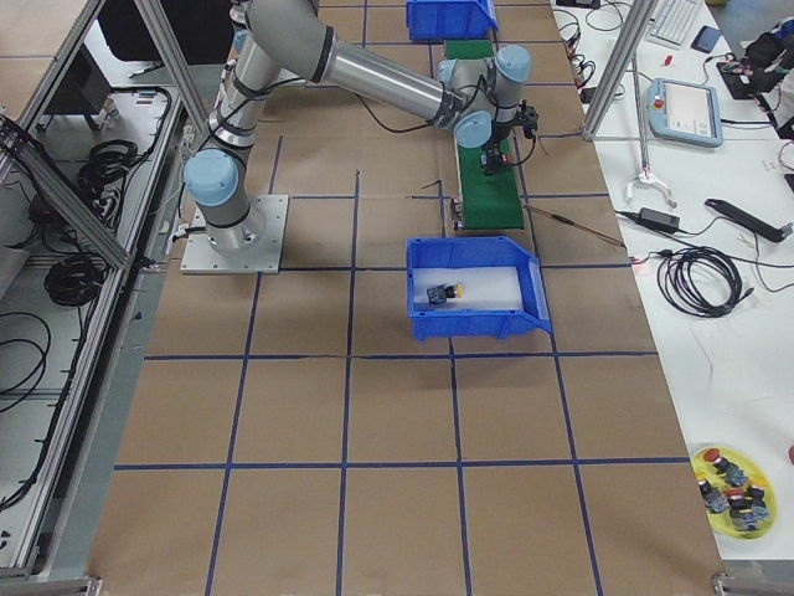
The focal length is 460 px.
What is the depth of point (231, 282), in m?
1.162
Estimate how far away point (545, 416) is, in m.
0.989
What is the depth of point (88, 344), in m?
1.784
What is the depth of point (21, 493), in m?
1.516
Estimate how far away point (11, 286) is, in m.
1.895
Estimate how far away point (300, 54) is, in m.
0.766
